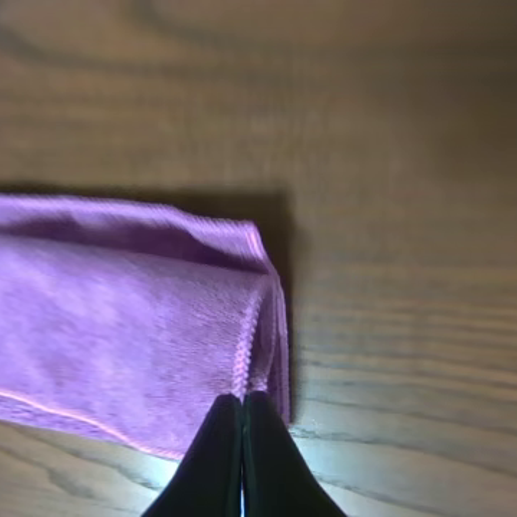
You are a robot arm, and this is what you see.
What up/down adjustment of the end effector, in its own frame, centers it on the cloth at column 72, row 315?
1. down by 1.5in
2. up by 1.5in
1
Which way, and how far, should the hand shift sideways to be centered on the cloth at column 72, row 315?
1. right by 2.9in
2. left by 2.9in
2
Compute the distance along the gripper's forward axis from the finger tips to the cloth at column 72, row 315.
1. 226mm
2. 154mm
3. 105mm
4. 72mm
3
